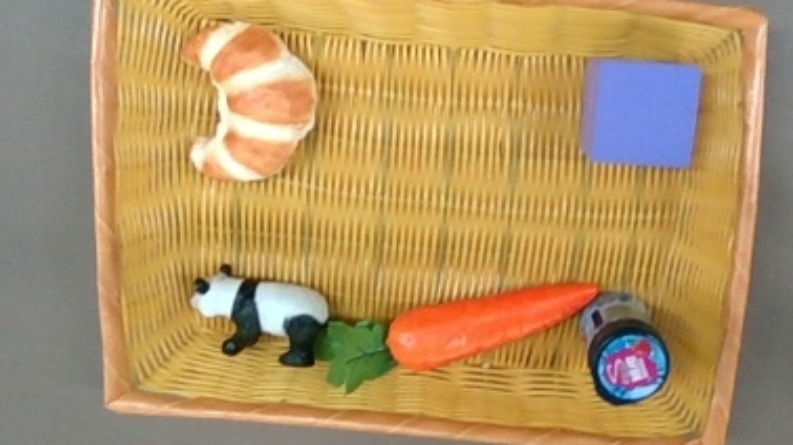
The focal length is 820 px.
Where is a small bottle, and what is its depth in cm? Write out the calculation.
Location: (626, 351)
Endpoints: (587, 357), (660, 336)
Size in pixels = sqrt((660 - 587)^2 + (357 - 336)^2) = 76 px
Physical size ≈ 4.5 cm
Distance from the camera = focal length * physical size / size in pixels = 820 * 4.5 / 76 = 48.6 cm
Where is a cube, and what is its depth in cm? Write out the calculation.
Location: (640, 106)
Endpoints: (636, 165), (645, 60)
Size in pixels = sqrt((645 - 636)^2 + (165 - 60)^2) = 105 px
Physical size ≈ 6.1 cm
Distance from the camera = focal length * physical size / size in pixels = 820 * 6.1 / 105 = 47.6 cm
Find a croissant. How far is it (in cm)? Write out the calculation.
Location: (267, 85)
Endpoints: (245, 23), (258, 180)
Size in pixels = sqrt((258 - 245)^2 + (180 - 23)^2) = 158 px
Physical size ≈ 9.6 cm
Distance from the camera = focal length * physical size / size in pixels = 820 * 9.6 / 158 = 49.8 cm
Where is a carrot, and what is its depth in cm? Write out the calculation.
Location: (431, 336)
Endpoints: (388, 347), (597, 295)
Size in pixels = sqrt((597 - 388)^2 + (347 - 295)^2) = 215 px
Physical size ≈ 14.2 cm
Distance from the camera = focal length * physical size / size in pixels = 820 * 14.2 / 215 = 54.2 cm
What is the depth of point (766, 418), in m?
0.589
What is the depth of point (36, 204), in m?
0.552
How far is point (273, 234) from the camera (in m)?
0.551
